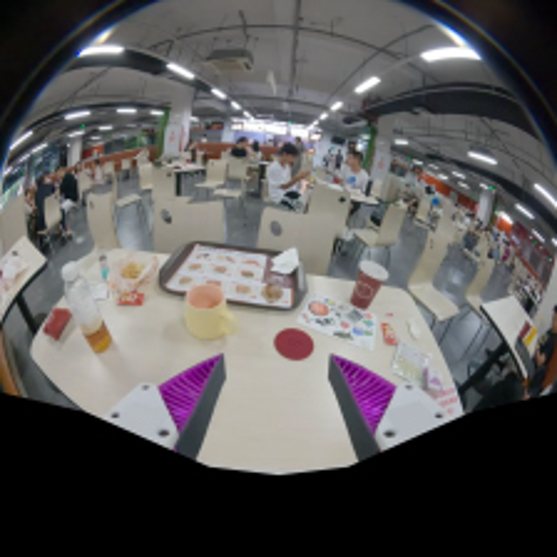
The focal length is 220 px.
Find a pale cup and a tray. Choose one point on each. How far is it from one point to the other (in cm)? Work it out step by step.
Pale cup: pixel (207, 312), depth ≈ 40.2 cm
Tray: pixel (230, 274), depth ≈ 64.4 cm
Difference across the image ≈ 7.6 cm
Depth difference = 64.4 − 40.2 = 24.2 cm
Distance = √(difference across the image² + depth difference²) = √(7.6² + 24.2²) = 25.4 cm
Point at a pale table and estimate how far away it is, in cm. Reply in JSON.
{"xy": [262, 411], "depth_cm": 33.2}
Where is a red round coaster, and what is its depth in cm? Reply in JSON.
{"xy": [294, 344], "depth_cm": 47.3}
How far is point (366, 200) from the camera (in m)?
2.20
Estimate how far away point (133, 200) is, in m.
2.21
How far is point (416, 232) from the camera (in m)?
4.71
